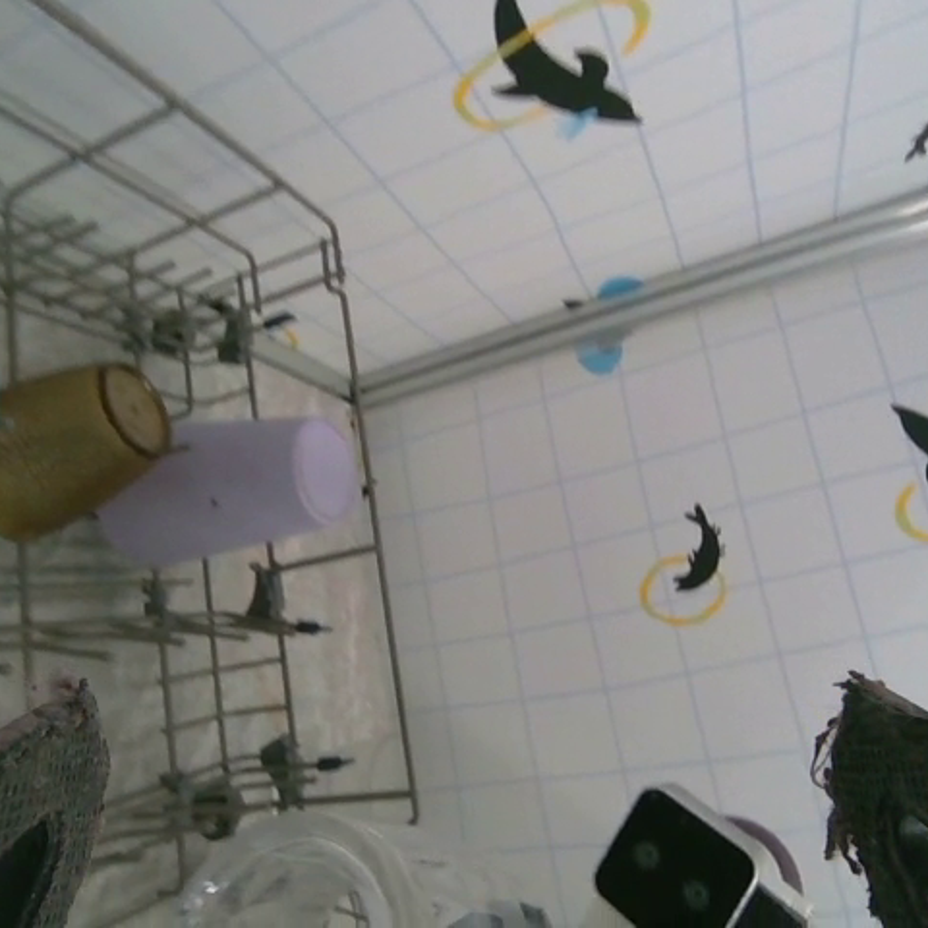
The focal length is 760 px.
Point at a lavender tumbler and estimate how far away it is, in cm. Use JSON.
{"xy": [244, 484], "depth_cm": 39.4}
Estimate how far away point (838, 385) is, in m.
0.706
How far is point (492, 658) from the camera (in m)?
0.792
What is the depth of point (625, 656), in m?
0.741
